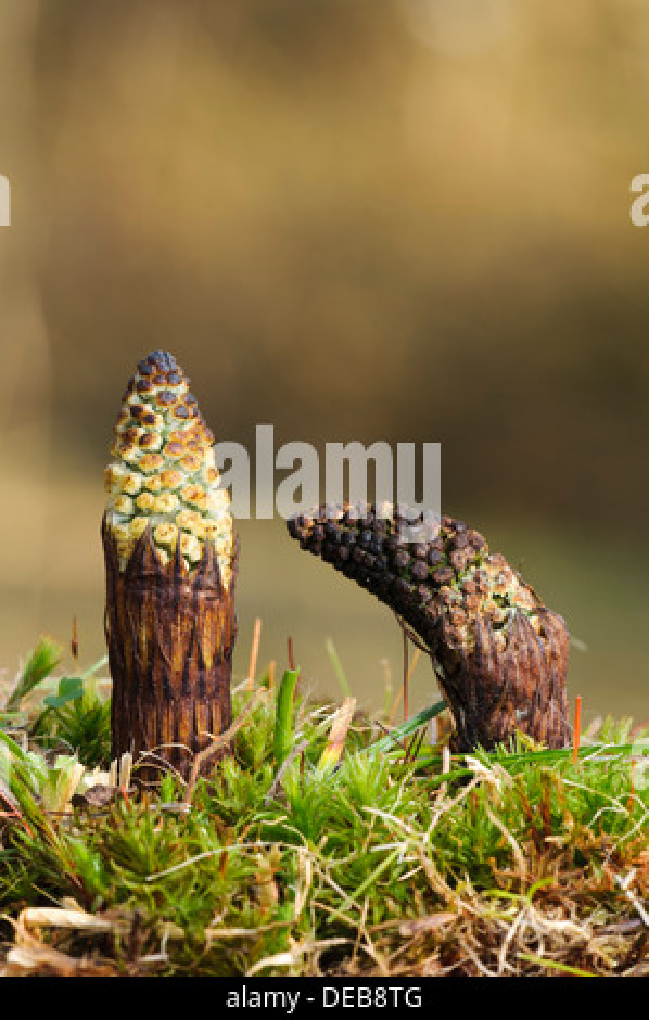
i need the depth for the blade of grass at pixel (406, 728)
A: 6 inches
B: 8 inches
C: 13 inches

B: 8 inches

